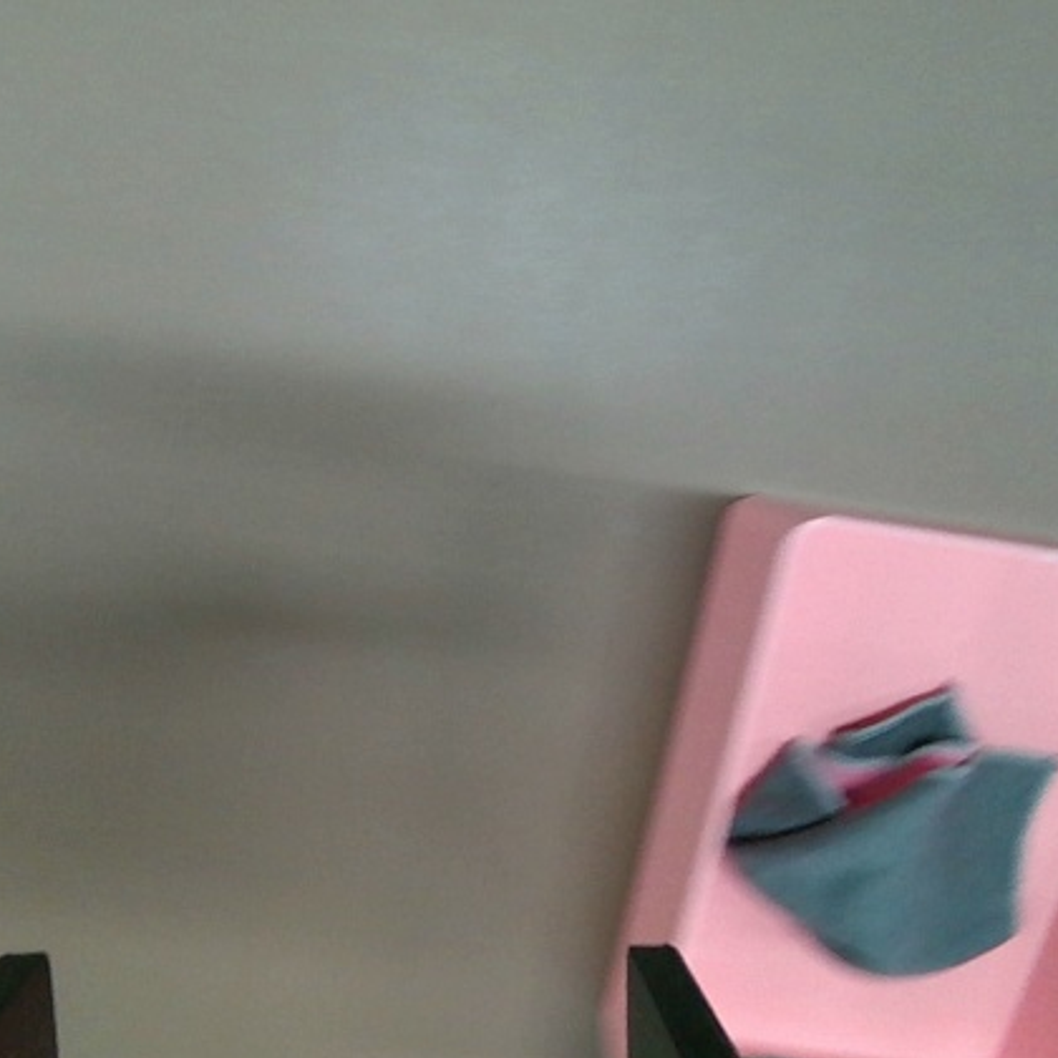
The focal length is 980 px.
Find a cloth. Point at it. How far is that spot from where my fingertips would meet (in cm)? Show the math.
Where the fingertips would meet: pixel (345, 963), depth ≈ 16.4 cm
Cloth: pixel (882, 832), depth ≈ 45.0 cm
Ahead = object depth - fingertip depth = 45.0 - 16.4 = 28.6 cm
Right of the fingertips ≈ 23.1 cm
Down from the fingertips ≈ 4.4 cm
Distance = sqrt(ahead^2 + right^2 + down^2) = sqrt(28.6^2 + 23.1^2 + 4.4^2) = 37.0 cm
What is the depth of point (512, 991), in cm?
53.3
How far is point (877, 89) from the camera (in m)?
0.401
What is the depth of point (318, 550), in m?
0.463
